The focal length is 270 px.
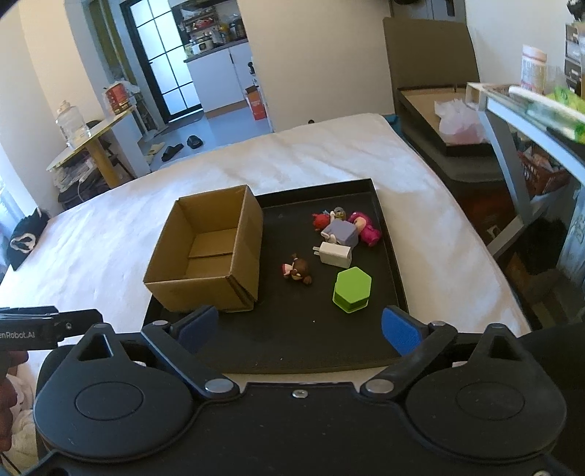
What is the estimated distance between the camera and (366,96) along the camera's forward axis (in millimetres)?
1696

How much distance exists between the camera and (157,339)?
0.240 ft

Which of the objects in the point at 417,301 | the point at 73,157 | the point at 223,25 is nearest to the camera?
the point at 417,301

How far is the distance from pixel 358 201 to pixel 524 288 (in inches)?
23.08

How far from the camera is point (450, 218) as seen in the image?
0.46m

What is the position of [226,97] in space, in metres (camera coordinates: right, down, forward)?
(-0.833, -1.622, 2.693)

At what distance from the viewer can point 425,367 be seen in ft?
0.20

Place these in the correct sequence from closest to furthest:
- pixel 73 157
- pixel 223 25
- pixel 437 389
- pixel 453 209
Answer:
pixel 437 389 < pixel 453 209 < pixel 73 157 < pixel 223 25

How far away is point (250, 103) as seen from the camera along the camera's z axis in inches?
88.87

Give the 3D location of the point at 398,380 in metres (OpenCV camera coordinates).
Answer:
(0.024, 0.034, 0.057)

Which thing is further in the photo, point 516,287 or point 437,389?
point 516,287

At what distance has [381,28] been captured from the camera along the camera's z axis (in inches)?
52.00

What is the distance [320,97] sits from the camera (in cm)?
168.7

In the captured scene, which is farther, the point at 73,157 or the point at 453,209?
the point at 73,157

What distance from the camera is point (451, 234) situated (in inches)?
17.02

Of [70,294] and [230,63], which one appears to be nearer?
[70,294]

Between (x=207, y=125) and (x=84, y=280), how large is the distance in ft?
8.27

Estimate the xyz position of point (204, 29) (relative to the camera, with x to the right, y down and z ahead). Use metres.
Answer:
(-1.131, -2.498, 2.332)

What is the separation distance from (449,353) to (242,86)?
10.348 ft

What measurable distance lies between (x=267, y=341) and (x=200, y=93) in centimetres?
306.9

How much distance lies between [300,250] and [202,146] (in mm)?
2161

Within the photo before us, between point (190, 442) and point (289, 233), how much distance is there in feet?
1.60

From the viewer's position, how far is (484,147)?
0.58m
